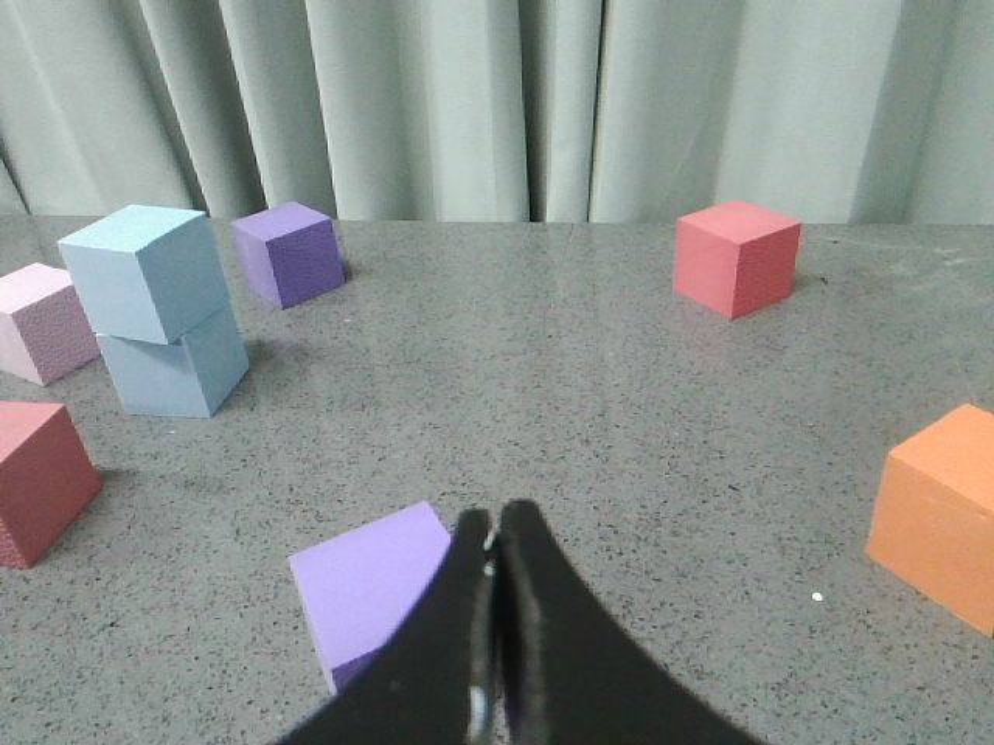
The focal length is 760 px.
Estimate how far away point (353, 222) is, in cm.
76.3
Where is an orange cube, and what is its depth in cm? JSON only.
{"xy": [934, 519], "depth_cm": 32.4}
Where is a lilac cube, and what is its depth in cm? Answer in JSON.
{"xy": [364, 578], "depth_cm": 29.4}
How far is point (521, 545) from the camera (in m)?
0.099
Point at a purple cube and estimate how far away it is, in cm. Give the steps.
Position in the image: (284, 244)
Edge pixels: (274, 208), (305, 299)
Size in pixels = √((305 - 274)² + (299 - 208)²) = 96 px
Actual size ≈ 7.9 cm
Depth = focal length × actual size / size in pixels = 760 × 7.9 / 96 = 62.5 cm
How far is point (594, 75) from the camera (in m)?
0.663
